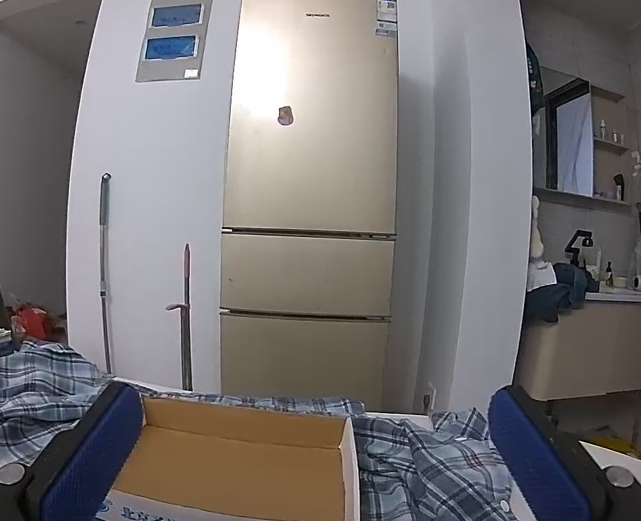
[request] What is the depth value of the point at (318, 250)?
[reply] 121.8 cm.
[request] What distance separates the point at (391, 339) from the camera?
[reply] 176.2 cm.
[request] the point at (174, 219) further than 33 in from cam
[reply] Yes.
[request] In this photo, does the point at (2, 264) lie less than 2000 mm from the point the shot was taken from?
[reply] No.
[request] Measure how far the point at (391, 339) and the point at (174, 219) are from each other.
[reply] 108.5 cm.
